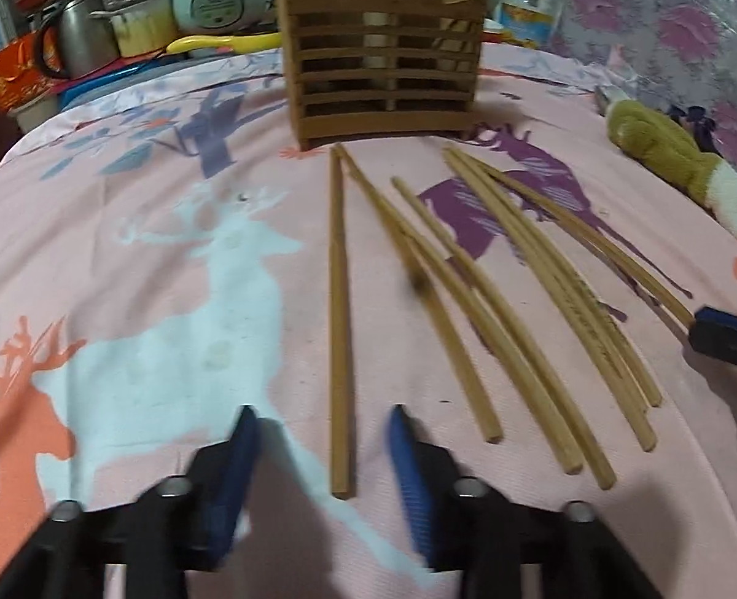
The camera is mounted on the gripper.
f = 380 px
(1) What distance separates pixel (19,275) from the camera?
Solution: approx. 16 cm
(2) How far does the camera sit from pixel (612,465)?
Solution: approx. 12 cm
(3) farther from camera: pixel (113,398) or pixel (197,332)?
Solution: pixel (197,332)
